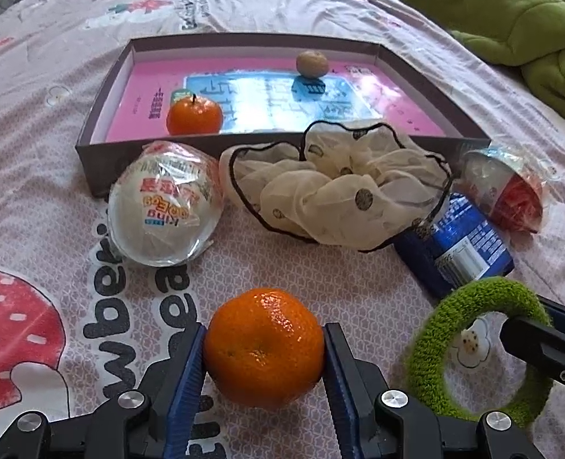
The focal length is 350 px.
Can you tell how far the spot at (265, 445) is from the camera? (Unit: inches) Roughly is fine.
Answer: 5in
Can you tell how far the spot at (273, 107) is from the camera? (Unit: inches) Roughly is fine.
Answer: 11in
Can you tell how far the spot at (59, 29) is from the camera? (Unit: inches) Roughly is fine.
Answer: 16in
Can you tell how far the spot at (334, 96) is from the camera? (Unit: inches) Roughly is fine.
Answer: 12in
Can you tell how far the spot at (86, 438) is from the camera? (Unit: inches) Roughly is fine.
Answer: 2in
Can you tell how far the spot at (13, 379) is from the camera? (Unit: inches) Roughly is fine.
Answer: 4in
